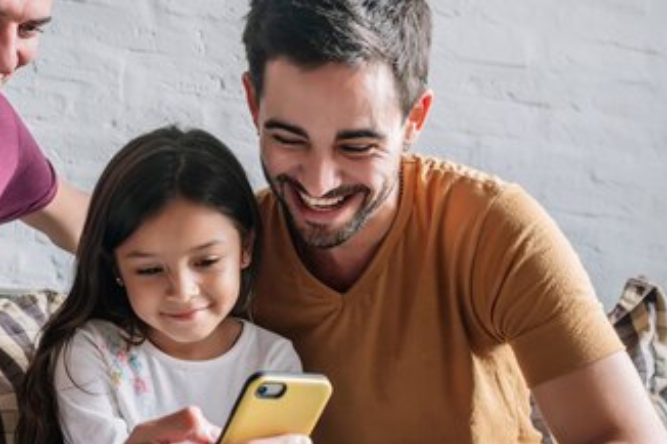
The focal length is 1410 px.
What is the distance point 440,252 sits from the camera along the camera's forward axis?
1.75 metres

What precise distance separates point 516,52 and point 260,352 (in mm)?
1359

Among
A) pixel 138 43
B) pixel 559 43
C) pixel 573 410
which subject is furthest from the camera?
pixel 559 43

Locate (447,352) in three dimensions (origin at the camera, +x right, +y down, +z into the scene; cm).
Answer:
(14, 16, 173)

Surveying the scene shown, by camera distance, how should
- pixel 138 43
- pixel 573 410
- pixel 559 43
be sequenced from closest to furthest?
pixel 573 410
pixel 138 43
pixel 559 43

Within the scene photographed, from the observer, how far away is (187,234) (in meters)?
1.67

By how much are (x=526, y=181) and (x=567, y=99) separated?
205mm

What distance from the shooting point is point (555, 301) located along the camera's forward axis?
5.36 ft

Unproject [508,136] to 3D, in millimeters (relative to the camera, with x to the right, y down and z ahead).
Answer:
(351, -172, 2871)

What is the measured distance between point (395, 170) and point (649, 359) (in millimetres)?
767

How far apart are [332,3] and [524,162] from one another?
126cm

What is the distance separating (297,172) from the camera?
1.67 meters

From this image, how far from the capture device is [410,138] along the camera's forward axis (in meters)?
1.79

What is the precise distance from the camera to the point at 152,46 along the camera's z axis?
249 cm

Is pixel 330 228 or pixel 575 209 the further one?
pixel 575 209

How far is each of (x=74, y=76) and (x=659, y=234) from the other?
1.34m

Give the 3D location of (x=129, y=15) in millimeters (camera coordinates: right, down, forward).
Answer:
(-358, -364, 2465)

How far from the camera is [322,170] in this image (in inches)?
64.6

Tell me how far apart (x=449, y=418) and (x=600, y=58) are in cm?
147

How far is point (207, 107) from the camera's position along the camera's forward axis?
254 cm

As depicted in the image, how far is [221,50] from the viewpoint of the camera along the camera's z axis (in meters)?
2.56

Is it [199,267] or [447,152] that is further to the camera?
[447,152]

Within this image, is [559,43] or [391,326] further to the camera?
[559,43]
